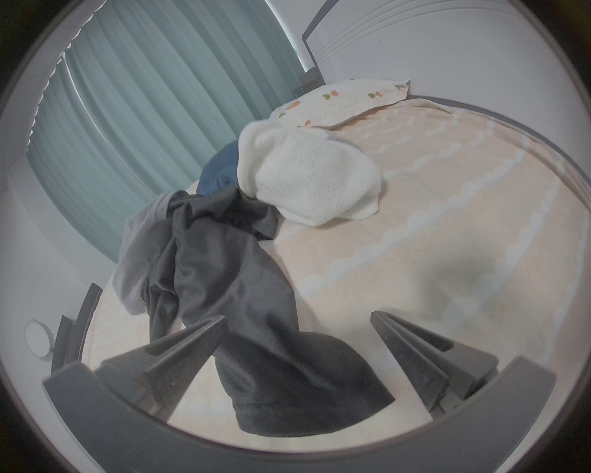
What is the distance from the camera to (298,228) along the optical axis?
186 millimetres

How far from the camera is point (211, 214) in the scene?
0.17 m

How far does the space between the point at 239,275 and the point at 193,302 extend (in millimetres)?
53

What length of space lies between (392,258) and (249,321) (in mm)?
123

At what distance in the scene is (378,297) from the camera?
0.10m

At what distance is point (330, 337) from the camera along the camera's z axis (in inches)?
3.86

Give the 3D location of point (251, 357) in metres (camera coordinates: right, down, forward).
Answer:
(-0.029, 0.080, 0.088)

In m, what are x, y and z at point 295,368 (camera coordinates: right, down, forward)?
(0.001, 0.081, 0.081)

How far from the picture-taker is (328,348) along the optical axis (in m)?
0.09

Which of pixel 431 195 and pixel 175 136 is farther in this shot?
pixel 175 136

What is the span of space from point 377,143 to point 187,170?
1.49m

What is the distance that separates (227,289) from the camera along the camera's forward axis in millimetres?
137

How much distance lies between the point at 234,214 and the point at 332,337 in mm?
161

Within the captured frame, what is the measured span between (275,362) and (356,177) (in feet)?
0.54

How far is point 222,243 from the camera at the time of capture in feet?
0.50

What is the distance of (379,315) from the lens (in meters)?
0.08

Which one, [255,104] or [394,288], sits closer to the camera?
[394,288]

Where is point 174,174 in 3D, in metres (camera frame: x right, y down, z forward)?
(-1.070, -0.556, 1.155)

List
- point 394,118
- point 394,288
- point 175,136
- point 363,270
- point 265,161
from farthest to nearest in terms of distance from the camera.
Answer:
point 175,136 > point 394,118 > point 265,161 > point 363,270 > point 394,288

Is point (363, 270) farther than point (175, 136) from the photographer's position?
No

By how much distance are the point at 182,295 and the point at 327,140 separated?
0.710 feet

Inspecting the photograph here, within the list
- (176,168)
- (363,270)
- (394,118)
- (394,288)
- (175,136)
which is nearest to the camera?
(394,288)

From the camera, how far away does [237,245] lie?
0.519ft
